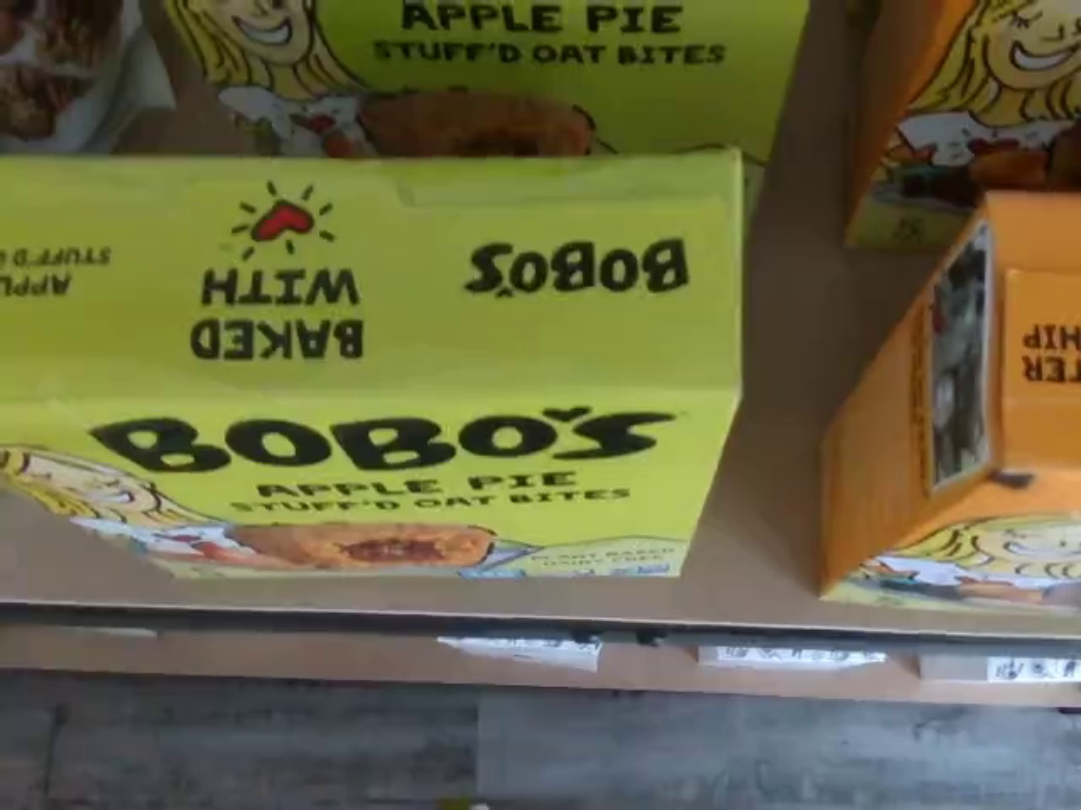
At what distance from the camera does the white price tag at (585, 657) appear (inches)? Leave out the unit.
32.0
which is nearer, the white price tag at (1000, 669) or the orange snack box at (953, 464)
orange snack box
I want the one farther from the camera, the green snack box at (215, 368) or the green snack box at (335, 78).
green snack box at (335, 78)
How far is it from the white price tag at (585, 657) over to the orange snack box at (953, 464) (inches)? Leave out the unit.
25.9
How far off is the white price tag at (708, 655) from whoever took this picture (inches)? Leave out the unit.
33.0
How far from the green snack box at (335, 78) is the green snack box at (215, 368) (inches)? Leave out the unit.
4.9
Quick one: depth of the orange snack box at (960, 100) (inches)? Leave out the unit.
10.1
